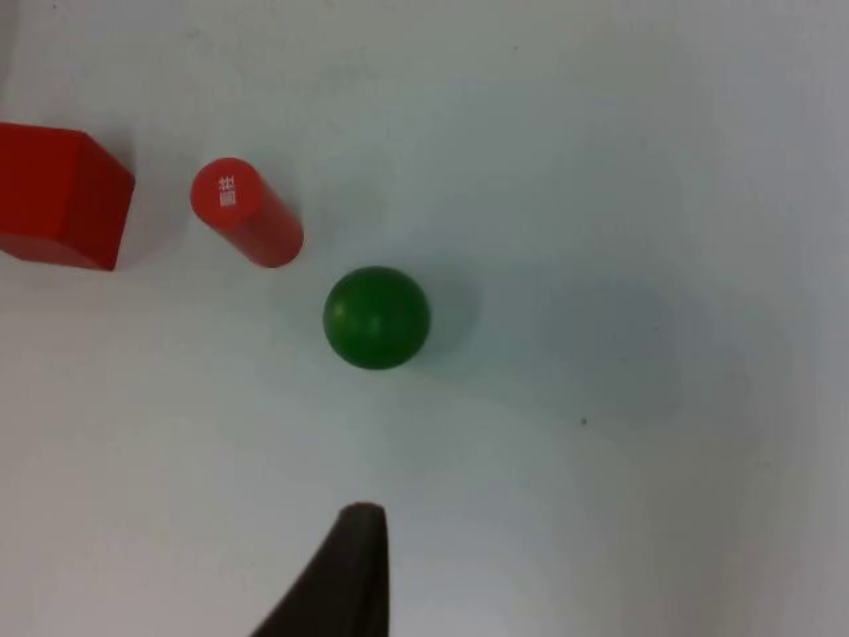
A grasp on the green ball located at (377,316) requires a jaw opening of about 4.4 cm.
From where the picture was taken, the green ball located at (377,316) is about 31.9 cm away.
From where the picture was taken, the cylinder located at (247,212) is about 31.2 cm away.
